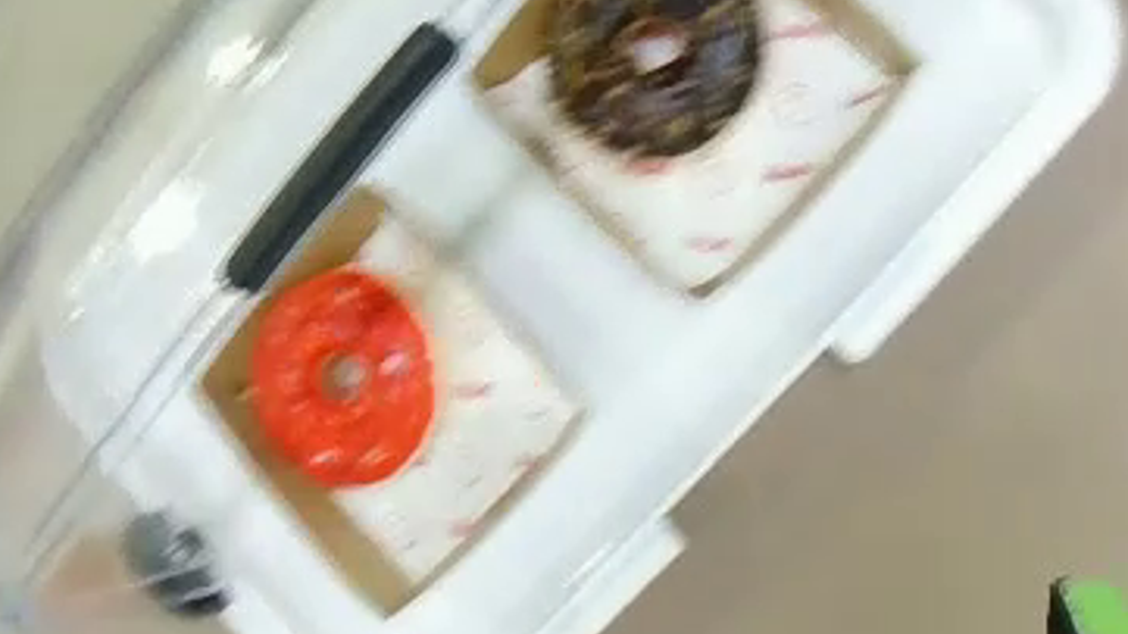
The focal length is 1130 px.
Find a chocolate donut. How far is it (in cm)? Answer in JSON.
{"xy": [651, 23], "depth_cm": 45.9}
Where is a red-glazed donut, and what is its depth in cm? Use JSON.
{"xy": [339, 348], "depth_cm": 46.4}
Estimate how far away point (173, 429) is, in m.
0.48
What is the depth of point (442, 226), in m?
0.47
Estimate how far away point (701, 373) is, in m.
0.46
